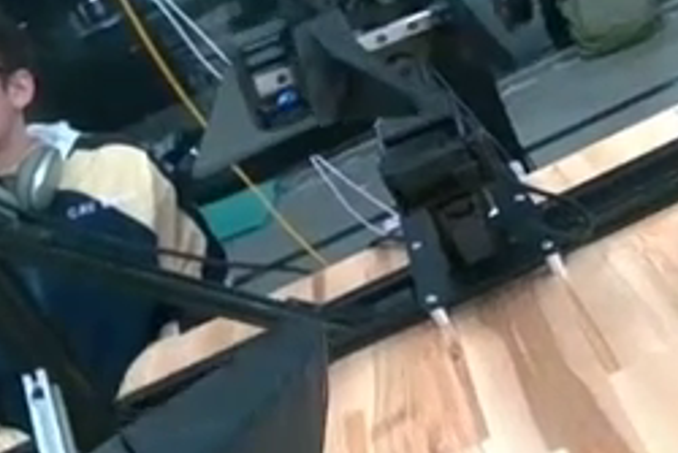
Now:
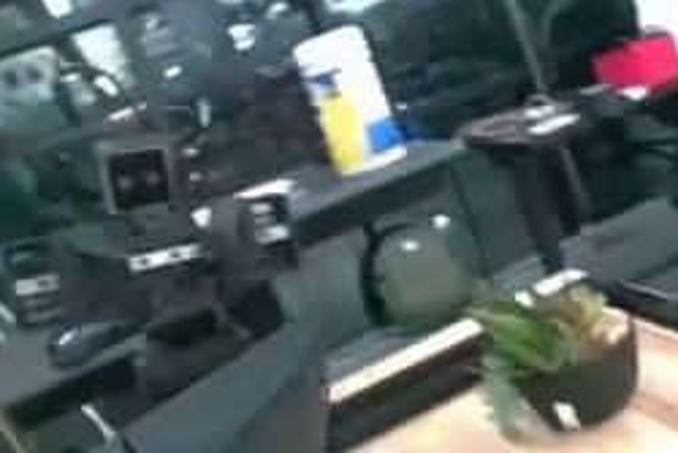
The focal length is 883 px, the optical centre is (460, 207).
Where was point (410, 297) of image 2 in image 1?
[596, 18]
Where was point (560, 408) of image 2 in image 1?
out of view
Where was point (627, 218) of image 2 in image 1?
out of view
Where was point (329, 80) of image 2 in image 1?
out of view
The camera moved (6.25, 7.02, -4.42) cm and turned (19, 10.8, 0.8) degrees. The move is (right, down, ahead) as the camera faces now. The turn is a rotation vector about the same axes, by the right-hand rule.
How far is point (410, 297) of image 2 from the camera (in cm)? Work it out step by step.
Match in image 1: (596, 18)
Lens distortion: small
With the camera's turn undone = (596, 18) rotated by (-19, -10.8, -0.8) degrees = (426, 315)
Shift in y = 315 - 297 = 18 px
Pixels from centre = 315 - 207 = 108 px
Depth = (focal length * move down - pixels from centre * move ahead) / shift = (883 * 7.02 - 108 * (-4.42)) / 18 = (6198.66 - (-477.36)) / 18 = 6676.02 / 18 = 370.9 cm
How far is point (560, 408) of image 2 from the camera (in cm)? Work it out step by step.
Match in image 1: out of view, so can't triangulate
Estimated depth ≈ 63.7 cm
